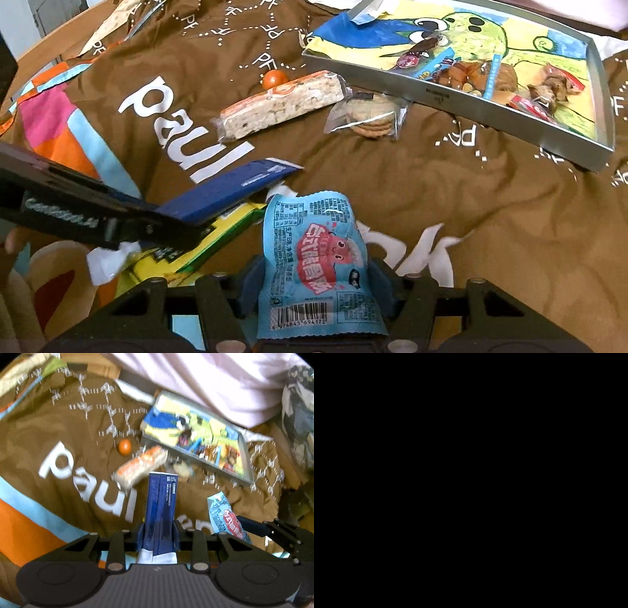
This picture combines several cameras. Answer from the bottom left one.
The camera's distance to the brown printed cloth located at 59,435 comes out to 0.19 meters.
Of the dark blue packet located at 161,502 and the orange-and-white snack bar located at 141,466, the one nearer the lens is the dark blue packet.
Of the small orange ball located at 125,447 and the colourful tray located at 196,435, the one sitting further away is the colourful tray.
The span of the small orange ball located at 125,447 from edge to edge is 0.03 meters.
